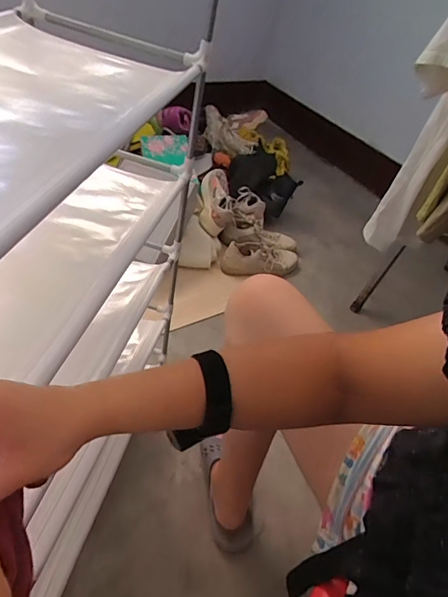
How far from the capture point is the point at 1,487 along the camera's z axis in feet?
0.955

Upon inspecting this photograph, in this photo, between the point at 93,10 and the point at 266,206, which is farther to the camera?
the point at 266,206

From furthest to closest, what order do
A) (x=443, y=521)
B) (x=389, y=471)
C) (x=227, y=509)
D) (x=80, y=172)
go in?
(x=227, y=509)
(x=389, y=471)
(x=80, y=172)
(x=443, y=521)

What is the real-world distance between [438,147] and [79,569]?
1.072 m

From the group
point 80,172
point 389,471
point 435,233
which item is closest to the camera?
point 80,172

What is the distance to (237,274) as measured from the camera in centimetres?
142.0

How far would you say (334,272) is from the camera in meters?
1.551

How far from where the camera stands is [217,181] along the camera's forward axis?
1527 millimetres

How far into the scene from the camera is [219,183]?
153.3 centimetres

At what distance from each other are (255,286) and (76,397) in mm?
359

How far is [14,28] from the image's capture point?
1.823ft

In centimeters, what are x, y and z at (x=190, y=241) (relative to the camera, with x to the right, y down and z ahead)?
(-10.7, -18.6, 139.4)

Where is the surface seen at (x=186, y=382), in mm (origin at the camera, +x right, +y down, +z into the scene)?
(-31, 69, 353)

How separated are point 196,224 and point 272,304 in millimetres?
855

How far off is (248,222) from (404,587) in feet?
4.355

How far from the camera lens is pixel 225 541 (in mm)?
796

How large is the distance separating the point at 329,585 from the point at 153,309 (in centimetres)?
60.7

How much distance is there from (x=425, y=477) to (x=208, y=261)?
3.430ft

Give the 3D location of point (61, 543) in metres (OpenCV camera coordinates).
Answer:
(-0.269, 0.406, 0.715)

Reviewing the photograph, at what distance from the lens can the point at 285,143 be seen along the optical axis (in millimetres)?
2054

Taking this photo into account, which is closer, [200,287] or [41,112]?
[41,112]

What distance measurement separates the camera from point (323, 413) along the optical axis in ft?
1.251

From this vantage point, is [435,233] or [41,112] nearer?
[41,112]
